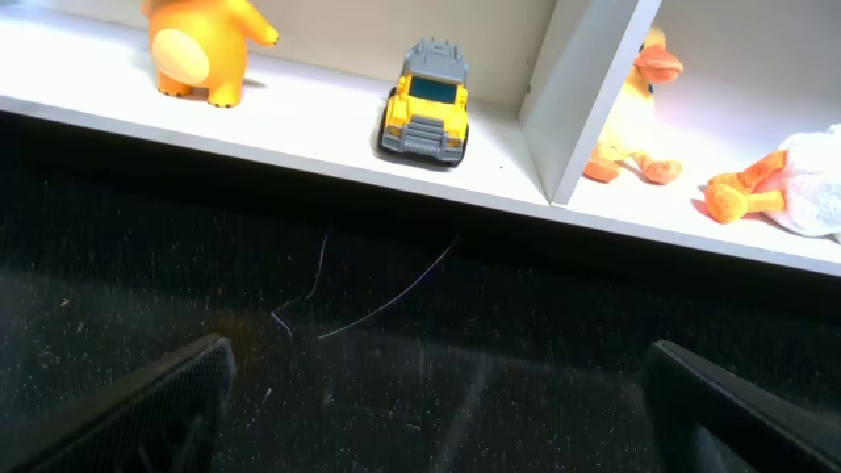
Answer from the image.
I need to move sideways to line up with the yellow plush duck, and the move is 158 mm to the right.
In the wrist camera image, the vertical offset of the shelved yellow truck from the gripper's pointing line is 14 mm up.
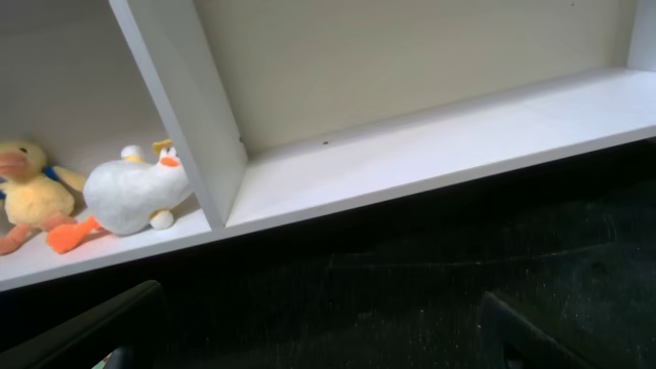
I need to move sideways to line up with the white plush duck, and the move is 188 mm to the left.
